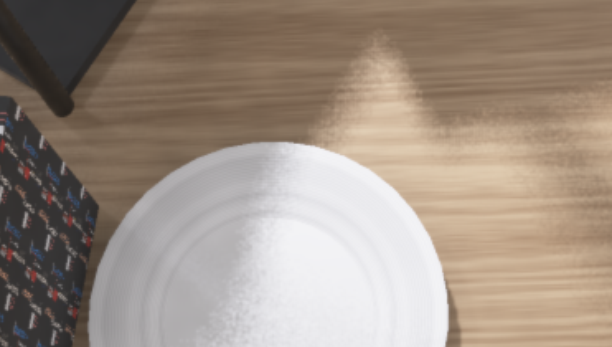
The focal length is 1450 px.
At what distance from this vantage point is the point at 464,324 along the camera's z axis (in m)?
1.04

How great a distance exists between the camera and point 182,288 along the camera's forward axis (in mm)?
1069

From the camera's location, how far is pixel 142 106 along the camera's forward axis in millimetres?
1123

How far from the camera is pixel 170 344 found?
1.06m

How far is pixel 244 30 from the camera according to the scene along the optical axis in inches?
44.64

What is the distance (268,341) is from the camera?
1050 mm
